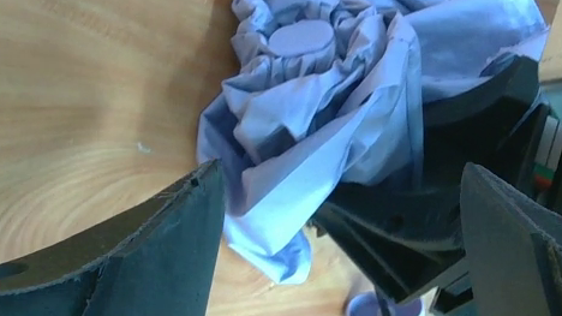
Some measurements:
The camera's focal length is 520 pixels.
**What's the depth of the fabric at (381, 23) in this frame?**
approximately 17.9 cm

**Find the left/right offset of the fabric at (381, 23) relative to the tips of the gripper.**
1.3 cm to the right

